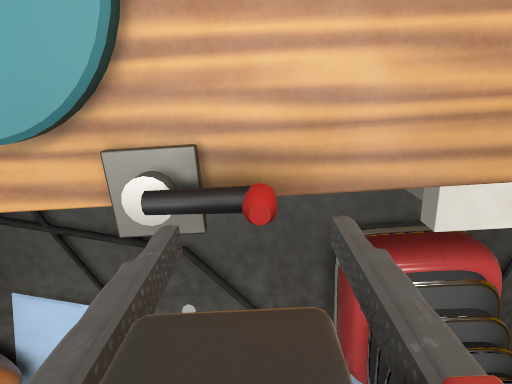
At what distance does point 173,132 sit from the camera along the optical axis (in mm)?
205

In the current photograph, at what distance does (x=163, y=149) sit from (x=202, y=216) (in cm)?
5.3

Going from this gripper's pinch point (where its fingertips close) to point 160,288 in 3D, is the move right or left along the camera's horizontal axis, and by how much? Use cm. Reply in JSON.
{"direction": "left", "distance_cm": 4.1}

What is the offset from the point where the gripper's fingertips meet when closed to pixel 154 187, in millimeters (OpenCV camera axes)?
(-64, -26, 27)

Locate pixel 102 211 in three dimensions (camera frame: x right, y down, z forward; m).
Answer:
(-0.530, 0.067, 1.064)

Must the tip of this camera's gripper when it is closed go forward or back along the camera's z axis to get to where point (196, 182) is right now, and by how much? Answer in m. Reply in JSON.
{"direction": "forward", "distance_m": 0.041}

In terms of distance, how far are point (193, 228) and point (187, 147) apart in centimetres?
5.8

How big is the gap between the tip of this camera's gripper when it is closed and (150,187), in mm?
76

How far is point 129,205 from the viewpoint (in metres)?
0.198

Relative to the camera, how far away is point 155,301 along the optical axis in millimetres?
126

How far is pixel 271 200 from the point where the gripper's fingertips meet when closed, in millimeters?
21

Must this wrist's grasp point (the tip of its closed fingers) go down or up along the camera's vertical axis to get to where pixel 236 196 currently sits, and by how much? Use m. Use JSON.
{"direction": "up", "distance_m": 0.021}

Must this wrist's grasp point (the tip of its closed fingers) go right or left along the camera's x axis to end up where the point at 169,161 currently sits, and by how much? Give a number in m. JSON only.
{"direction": "left", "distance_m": 0.057}

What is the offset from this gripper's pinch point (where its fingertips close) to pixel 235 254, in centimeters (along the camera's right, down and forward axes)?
(-7.4, 20.2, 94.5)

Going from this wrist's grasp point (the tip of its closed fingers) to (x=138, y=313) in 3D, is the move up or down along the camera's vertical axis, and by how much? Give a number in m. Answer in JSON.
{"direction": "down", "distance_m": 0.019}

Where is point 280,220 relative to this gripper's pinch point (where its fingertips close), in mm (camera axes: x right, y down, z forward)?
(85, 76, 901)

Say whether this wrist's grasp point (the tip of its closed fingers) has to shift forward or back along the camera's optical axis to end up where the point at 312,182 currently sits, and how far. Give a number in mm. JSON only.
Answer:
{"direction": "forward", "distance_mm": 48}

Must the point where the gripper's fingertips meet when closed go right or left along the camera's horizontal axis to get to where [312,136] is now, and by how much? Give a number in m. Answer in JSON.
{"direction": "right", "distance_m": 0.038}

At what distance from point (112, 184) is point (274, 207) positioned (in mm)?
115

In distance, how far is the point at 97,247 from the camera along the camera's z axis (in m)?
1.109
